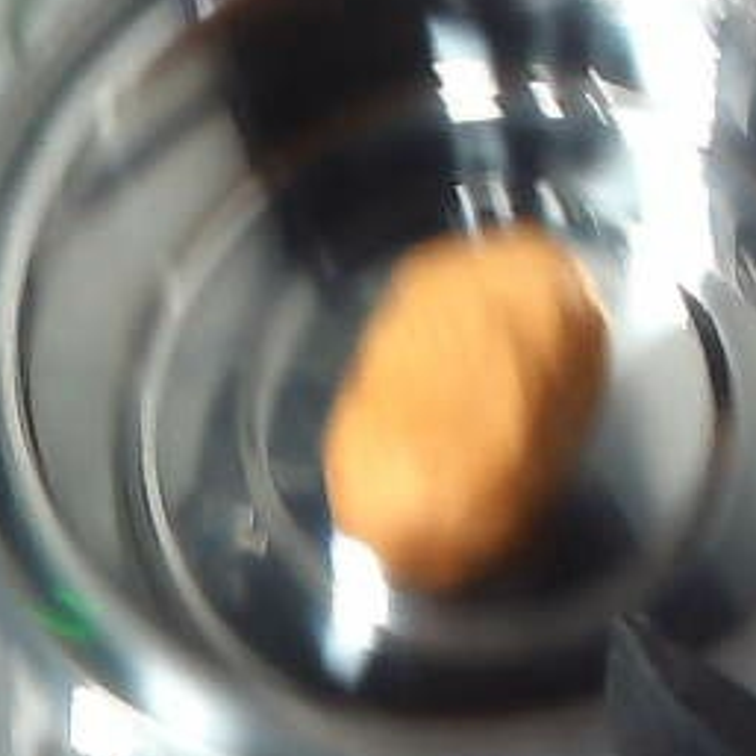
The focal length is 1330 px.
In the real world, how wide is the orange-brown potato at pixel (x=469, y=395)?
1. 3.3cm 2. 5.7cm 3. 10.0cm 4. 1.9cm
-> 2
The orange-brown potato at pixel (x=469, y=395) — depth?
1. 69.8cm 2. 46.2cm 3. 30.6cm
-> 3
What length does the orange-brown potato at pixel (x=469, y=395) have?
1. 9.1cm 2. 6.3cm
-> 1
